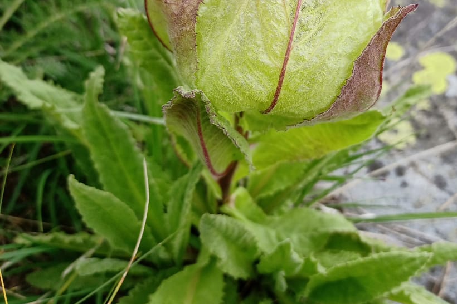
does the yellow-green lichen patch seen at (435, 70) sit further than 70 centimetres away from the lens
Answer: no
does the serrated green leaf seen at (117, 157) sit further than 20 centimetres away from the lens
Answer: yes
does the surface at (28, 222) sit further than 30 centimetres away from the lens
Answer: yes
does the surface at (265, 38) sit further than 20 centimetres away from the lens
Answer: yes
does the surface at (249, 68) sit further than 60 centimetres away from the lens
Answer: no
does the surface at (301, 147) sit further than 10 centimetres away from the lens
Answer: yes
